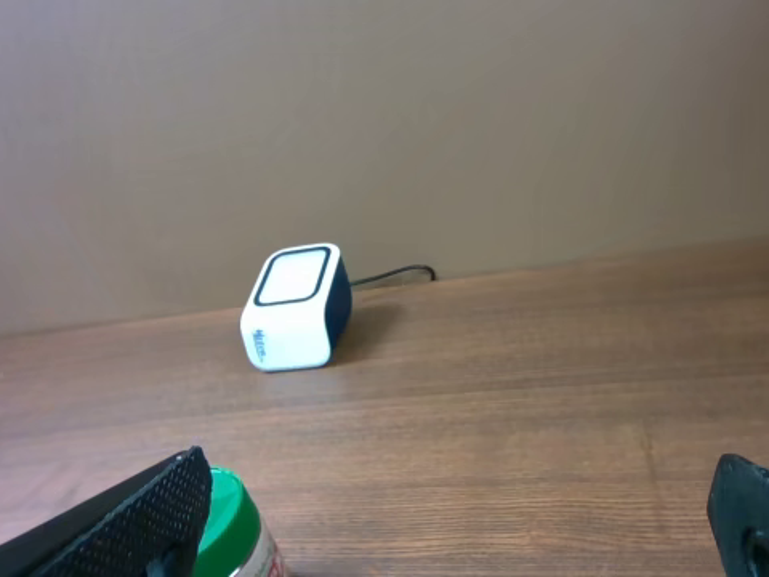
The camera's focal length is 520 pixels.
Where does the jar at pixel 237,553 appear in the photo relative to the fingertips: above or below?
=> below
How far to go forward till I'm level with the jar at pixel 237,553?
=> 3.4 in
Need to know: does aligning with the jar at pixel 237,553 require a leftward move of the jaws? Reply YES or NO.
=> YES
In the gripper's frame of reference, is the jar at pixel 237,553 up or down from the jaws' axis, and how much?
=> 5.2 in down
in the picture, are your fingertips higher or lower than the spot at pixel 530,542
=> higher
